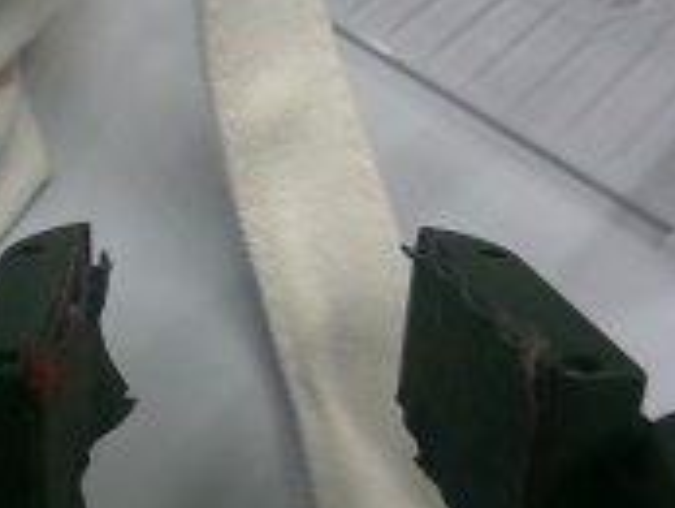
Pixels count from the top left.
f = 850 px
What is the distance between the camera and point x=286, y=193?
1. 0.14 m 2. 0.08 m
1
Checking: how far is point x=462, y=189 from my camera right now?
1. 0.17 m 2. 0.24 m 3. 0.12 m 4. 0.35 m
1
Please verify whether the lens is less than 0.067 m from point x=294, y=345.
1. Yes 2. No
2
